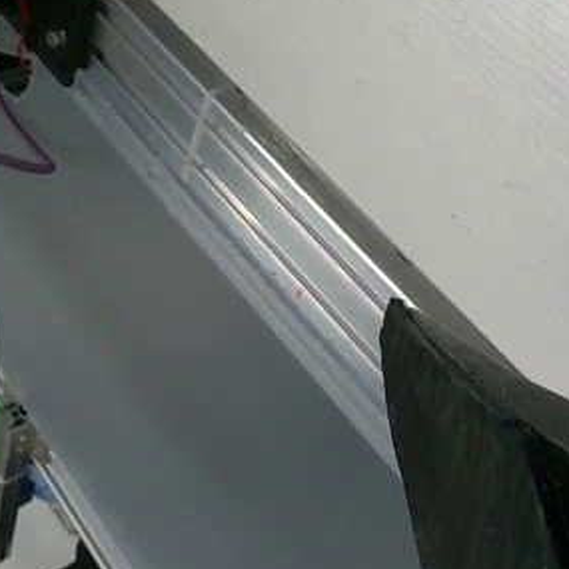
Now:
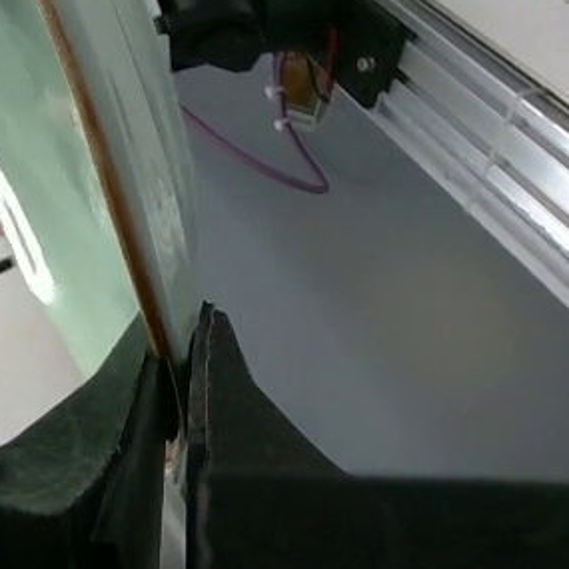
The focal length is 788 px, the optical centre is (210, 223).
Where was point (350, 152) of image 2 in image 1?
[59, 128]
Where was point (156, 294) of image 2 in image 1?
moved
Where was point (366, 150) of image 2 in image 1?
[73, 128]
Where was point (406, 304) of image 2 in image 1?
[128, 296]
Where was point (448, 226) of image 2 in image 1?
[157, 223]
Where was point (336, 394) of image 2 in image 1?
[77, 374]
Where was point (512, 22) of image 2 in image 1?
[197, 9]
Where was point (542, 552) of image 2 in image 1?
on the gripper
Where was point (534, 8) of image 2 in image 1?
out of view
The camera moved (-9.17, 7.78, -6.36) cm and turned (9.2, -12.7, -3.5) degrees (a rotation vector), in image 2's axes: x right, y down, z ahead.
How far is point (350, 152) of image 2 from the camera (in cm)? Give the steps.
Same point in image 1: (59, 128)
Lens distortion: small
Without the rotation = (59, 128) rotated by (-9.2, 12.7, 3.5) degrees = (238, 252)
Disparity in x = 238 - 350 = -112 px
Pixels from centre = 238 - 210 = 28 px
Depth = (focal length * move right - pixels from centre * move ahead) / disparity = (788 * (-9.17) - 28 * (-6.36)) / (-112) = (-7225.96 - (-178.08)) / (-112) = -7047.88 / (-112) = 62.9 cm
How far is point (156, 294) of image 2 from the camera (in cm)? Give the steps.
Same point in image 1: it moved, so can't triangulate
Depth by eye ≈ 11.8 cm
